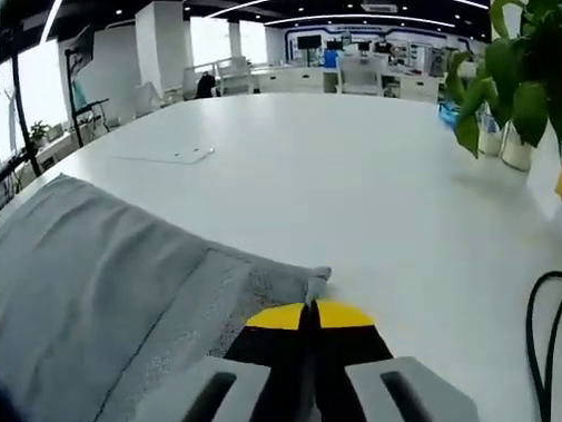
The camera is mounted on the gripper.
Q: Which is closer: the spot at pixel [217, 311], the spot at pixel [337, 259]?
A: The spot at pixel [217, 311]
Q: Estimate depth: the spot at pixel [161, 316].
A: 12.8 cm
Q: Distance from the spot at pixel [116, 84] to the spot at pixel [395, 349]?
A: 539.9 cm
Q: Work out how far the spot at pixel [116, 84] is from the camera's viewpoint.
A: 336.4 cm
Q: What is the depth value of the spot at pixel [395, 349]?
A: 9.9 cm
Q: Tell me how far into the scene the spot at pixel [257, 6] sits, measured from the camera.
A: 437.1 cm
Q: Tell me the distance from the viewpoint to the spot at pixel [452, 304].
A: 10.9 cm
Q: How far apart are the spot at pixel [217, 311] and the spot at pixel [257, 6] in real space, point to point?
A: 685.4 cm
